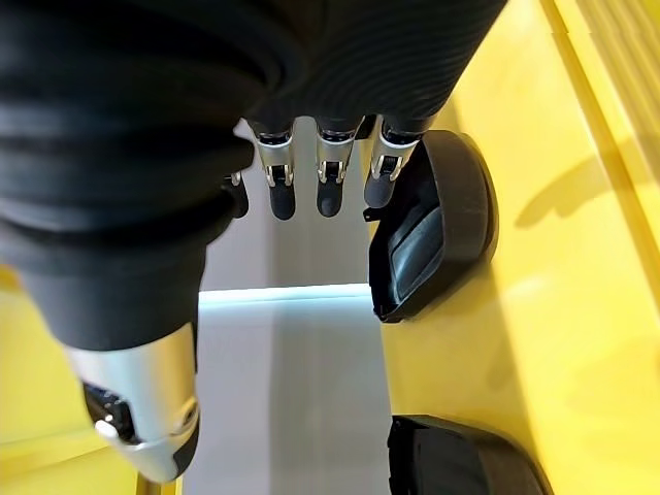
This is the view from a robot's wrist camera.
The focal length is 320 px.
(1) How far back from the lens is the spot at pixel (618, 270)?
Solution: 146 millimetres
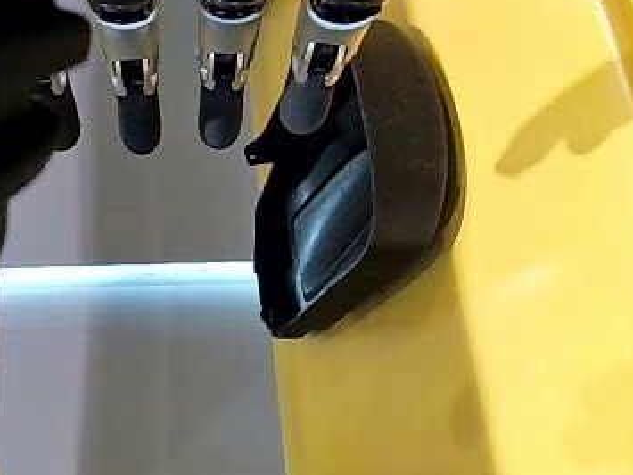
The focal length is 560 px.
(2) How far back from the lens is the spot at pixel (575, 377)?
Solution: 200 millimetres
